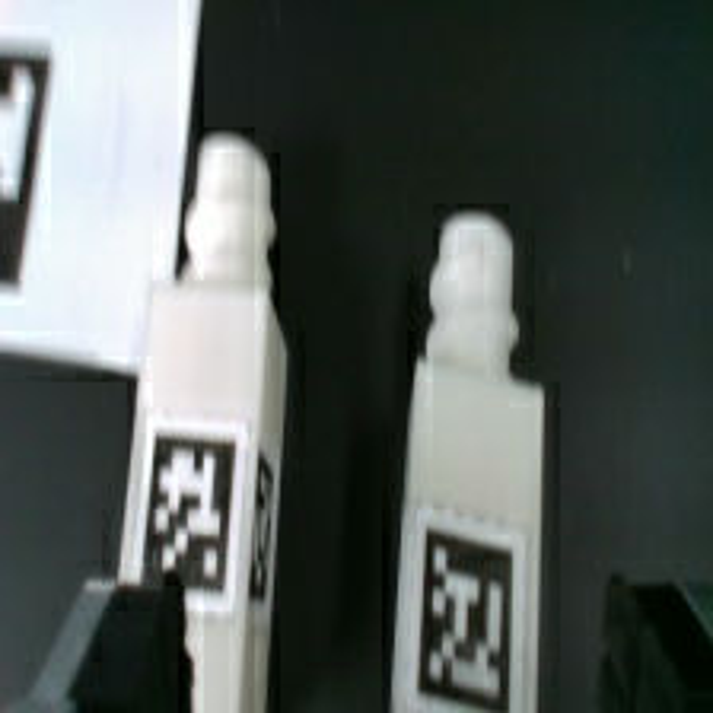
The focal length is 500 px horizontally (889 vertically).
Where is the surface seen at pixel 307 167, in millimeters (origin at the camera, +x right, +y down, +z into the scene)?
(-17, -33, 161)

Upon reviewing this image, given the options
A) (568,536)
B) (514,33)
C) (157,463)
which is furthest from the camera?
(514,33)

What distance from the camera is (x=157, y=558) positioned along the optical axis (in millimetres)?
115

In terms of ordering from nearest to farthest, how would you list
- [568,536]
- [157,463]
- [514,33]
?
[157,463]
[568,536]
[514,33]

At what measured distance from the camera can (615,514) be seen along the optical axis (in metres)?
0.143

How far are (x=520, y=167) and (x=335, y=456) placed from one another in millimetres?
78

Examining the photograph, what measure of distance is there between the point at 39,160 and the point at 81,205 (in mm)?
17

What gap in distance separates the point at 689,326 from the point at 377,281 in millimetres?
94

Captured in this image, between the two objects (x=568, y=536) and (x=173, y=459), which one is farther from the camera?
(x=568, y=536)

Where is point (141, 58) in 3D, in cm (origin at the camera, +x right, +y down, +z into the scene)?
(-7.3, -5.5, 16.8)

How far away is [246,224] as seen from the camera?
133 mm

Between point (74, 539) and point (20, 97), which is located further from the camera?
point (20, 97)

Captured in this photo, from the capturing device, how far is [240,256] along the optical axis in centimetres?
13.1

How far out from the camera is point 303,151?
0.162m

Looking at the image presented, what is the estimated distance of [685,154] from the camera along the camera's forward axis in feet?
0.522

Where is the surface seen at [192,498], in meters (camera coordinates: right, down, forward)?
(-0.039, 0.019, 0.117)

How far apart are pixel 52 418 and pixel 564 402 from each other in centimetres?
15.3

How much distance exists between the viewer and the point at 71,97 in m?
0.166

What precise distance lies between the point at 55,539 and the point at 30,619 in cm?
1.4

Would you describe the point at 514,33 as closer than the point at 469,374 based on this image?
No

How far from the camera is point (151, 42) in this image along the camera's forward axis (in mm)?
168

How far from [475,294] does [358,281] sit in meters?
0.041

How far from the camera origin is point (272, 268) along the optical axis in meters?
0.157
